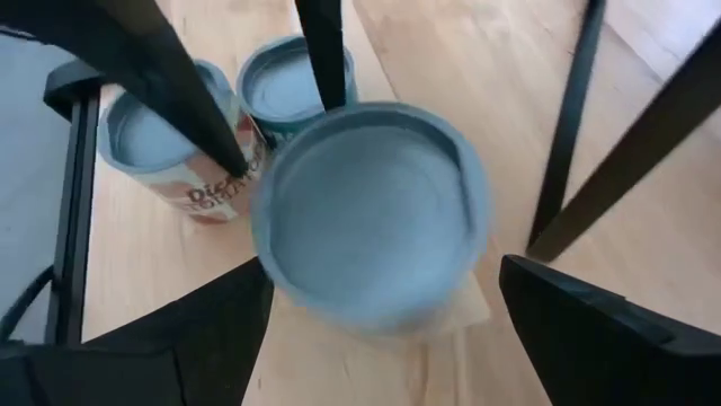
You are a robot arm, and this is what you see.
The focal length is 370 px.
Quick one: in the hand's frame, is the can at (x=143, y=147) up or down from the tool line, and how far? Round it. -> The gripper should go 2 cm up.
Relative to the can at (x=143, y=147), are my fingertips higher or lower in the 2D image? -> In the 2D image, the fingertips appear lower than the can at (x=143, y=147).
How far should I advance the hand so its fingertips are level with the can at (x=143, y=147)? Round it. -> It's 7 cm.
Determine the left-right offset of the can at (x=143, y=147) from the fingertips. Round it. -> My estimate is 11 cm to the left.
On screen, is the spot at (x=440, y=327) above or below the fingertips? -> In the photo, the spot at (x=440, y=327) is below the fingertips.
